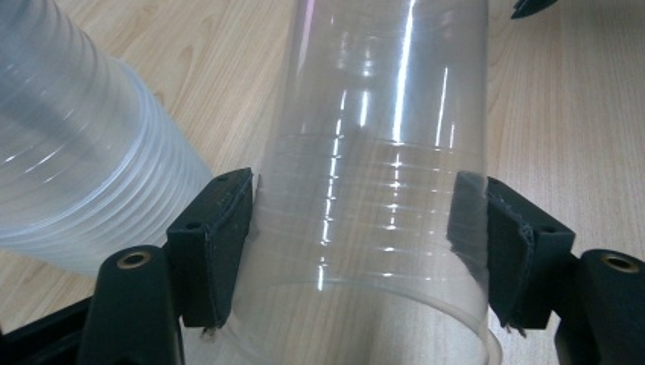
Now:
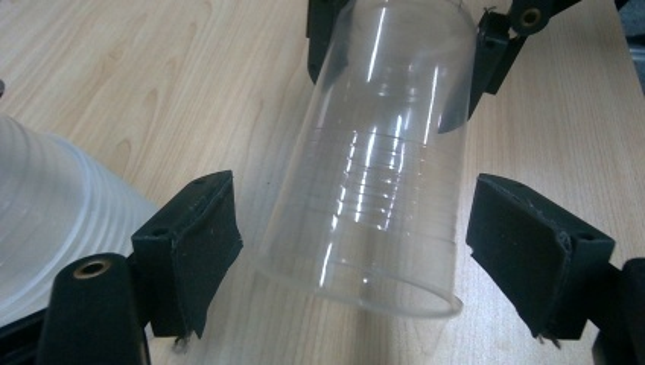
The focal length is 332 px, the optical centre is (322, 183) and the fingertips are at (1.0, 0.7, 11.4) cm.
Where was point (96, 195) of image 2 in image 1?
[151, 128]
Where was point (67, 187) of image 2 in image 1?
[126, 110]
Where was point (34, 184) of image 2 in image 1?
[97, 98]
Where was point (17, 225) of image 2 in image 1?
[74, 139]
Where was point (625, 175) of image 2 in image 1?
out of view
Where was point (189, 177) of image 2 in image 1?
[222, 135]
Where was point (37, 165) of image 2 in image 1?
[101, 81]
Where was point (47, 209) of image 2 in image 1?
[106, 129]
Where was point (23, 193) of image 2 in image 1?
[86, 106]
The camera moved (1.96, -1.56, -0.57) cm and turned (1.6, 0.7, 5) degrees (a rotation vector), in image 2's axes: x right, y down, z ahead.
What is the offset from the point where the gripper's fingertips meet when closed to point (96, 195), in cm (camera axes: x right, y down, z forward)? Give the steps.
In image 1: (151, 128)
Lens distortion: small
Corrected for the turn = (151, 128) rotated by (-1.6, -0.7, -5) degrees = (143, 152)
Shift in x = 143 − 96 = 47 px
Pixels from centre = 143 − 322 = -179 px
Depth = (focal length × move right − pixels from centre × move ahead) / shift = (332 × 1.96 − (-179) × (-0.57)) / 47 = (650.72 − 102.03) / 47 = 548.69 / 47 = 11.7 cm
Right of the camera = (x − centre x) × depth / focal length = (96 − 322) × 11.7 / 332 = -8.0 cm
Down from the camera = (y − centre y) × depth / focal length = (195 − 183) × 11.7 / 332 = 0.4 cm
From the fingertips = (right, down, depth) − fingertips = (-8.0, 0.4, 11.7) − (1.0, 0.7, 11.4) = (-9.0, -0.3, 0.3) cm
Would closing now pinch that exact spot? no
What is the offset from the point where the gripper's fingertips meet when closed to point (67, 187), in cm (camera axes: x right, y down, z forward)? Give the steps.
In image 1: (126, 110)
Lens distortion: small
Corrected for the turn = (126, 110) rotated by (-1.6, -0.7, -5) degrees = (116, 137)
Shift in y = 137 − 187 = -50 px
Pixels from centre = 137 − 183 = -46 px
Depth = (focal length × move down − pixels from centre × move ahead) / shift = (332 × (-1.56) − (-46) × (-0.57)) / (-50) = (-517.92 − 26.22) / (-50) = -544.14 / (-50) = 10.9 cm
Right of the camera = (x − centre x) × depth / focal length = (67 − 322) × 10.9 / 332 = -8.4 cm
Down from the camera = (y − centre y) × depth / focal length = (187 − 183) × 10.9 / 332 = 0.1 cm
From the fingertips = (right, down, depth) − fingertips = (-8.4, 0.1, 10.9) − (1.0, 0.7, 11.4) = (-9.4, -0.6, -0.5) cm
Would closing now pinch that exact spot? no
